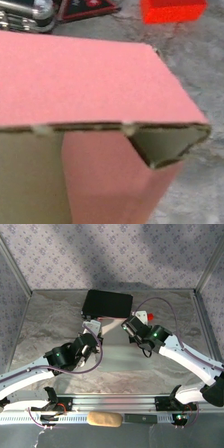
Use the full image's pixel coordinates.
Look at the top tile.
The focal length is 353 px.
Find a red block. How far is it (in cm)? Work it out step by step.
Position in the image: (173, 1)
Opposite edges: (139, 4), (206, 1)
Apparent span = √((206 − 139)² + (4 − 1)²) = 67 px
Real span ≈ 6.7 cm
Distance from the camera = focal length × real span / apparent span = 353 × 6.7 / 67 = 35.3 cm
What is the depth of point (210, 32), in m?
0.379
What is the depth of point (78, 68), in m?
0.062
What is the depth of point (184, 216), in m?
0.316
